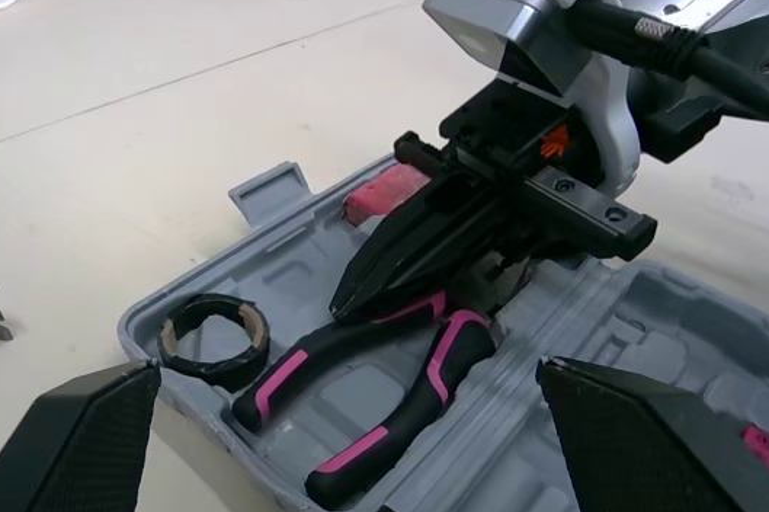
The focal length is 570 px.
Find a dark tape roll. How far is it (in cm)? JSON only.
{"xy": [231, 373], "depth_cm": 20.3}
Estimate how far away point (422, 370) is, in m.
0.207
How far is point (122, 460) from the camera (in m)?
0.083
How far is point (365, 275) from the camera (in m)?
0.211
